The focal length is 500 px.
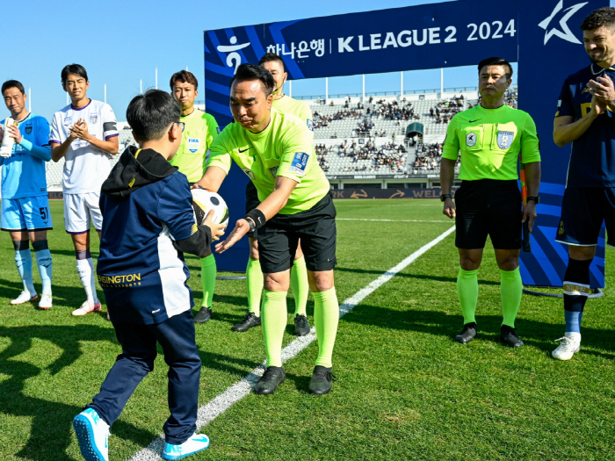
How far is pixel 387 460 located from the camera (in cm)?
229

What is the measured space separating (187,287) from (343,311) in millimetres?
3062

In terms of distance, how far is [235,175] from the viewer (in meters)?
7.30

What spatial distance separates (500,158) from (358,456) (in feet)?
9.03

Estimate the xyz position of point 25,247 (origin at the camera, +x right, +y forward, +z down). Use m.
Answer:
(-3.20, 5.68, 0.19)

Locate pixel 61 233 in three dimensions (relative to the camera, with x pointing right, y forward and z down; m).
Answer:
(-7.19, 14.63, 0.08)

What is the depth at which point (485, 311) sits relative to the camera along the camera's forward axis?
17.2ft

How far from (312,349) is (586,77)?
2.89 m

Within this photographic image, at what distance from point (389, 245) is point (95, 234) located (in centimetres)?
896

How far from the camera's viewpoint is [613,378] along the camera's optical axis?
10.9 ft

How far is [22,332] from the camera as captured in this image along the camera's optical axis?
4488mm

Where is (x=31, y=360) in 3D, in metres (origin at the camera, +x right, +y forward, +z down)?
(-2.06, 3.75, 0.97)

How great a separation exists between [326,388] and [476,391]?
932 mm

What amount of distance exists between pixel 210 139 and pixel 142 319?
3.25 meters

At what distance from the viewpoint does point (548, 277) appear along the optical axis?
6.34m

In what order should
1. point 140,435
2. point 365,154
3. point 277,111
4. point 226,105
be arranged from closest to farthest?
point 140,435 → point 277,111 → point 226,105 → point 365,154

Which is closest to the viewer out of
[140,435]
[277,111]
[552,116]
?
[140,435]

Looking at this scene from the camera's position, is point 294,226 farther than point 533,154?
No

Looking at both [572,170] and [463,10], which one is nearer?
[572,170]

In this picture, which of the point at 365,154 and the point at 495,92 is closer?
the point at 495,92

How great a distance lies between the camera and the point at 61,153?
4.99 meters

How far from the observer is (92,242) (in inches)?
475

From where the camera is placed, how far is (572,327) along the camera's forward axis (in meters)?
3.83
